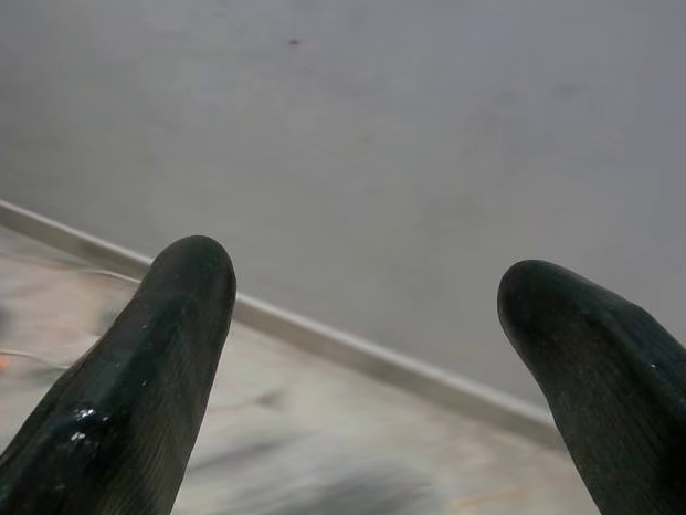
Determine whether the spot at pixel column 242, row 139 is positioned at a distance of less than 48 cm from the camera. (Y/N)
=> N.
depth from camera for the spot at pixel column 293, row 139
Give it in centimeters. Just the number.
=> 79.1
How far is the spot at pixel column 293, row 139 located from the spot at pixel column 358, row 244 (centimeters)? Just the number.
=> 22.5
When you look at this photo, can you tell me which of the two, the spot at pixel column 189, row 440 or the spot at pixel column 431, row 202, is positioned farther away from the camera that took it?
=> spot at pixel column 431, row 202
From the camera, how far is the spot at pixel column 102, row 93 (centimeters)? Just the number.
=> 85.1
